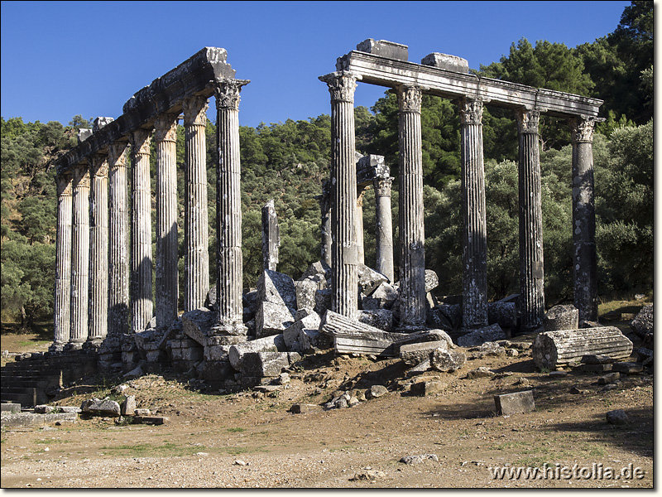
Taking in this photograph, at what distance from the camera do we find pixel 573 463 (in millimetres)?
9055

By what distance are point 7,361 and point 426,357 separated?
69.4 ft

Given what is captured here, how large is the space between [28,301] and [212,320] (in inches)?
1013

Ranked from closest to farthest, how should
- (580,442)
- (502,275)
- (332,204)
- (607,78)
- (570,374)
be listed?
(580,442) < (570,374) < (332,204) < (502,275) < (607,78)

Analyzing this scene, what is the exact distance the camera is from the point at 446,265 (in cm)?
3475

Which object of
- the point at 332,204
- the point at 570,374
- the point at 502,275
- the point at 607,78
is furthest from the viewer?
the point at 607,78

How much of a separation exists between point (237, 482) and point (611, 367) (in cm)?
848

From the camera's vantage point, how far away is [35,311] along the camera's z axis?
1741 inches

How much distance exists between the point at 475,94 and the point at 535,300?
6.62 m

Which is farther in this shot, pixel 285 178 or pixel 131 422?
pixel 285 178

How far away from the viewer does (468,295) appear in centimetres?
2319

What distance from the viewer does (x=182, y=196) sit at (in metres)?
60.0

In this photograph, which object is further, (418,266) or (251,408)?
(418,266)

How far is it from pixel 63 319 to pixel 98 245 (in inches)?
151

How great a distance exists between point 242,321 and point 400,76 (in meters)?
8.25

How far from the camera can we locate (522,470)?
29.0 ft

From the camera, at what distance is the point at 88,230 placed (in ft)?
98.6

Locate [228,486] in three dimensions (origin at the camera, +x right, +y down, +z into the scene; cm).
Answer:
(-114, 266, 868)

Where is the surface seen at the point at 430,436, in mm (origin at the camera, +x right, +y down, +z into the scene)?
(1490, 2813, 11586)

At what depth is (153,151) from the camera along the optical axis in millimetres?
49531

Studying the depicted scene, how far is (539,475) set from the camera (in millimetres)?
8609

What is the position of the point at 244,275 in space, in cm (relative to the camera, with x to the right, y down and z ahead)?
(-483, 150, 4328)

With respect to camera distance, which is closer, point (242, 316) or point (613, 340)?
point (613, 340)
